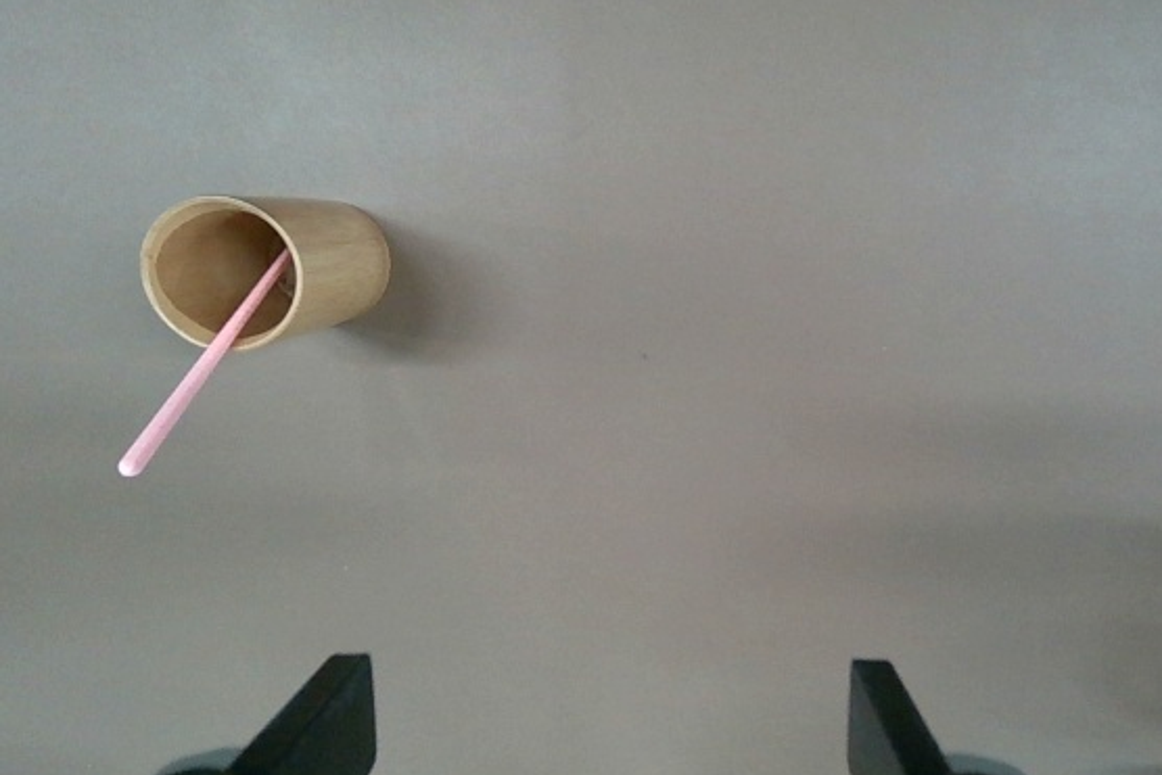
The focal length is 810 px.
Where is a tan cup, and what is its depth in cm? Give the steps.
Location: (212, 245)
Edge pixels: (141, 273), (387, 273)
Span in the image = 387 - 141 = 246 px
Actual span ≈ 13.9 cm
Depth = focal length * actual span / span in the image = 810 * 13.9 / 246 = 45.8 cm
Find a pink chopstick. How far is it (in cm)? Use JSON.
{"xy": [141, 452], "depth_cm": 35.1}
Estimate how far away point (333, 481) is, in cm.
56.1
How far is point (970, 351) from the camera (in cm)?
53.3
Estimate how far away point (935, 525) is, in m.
0.558
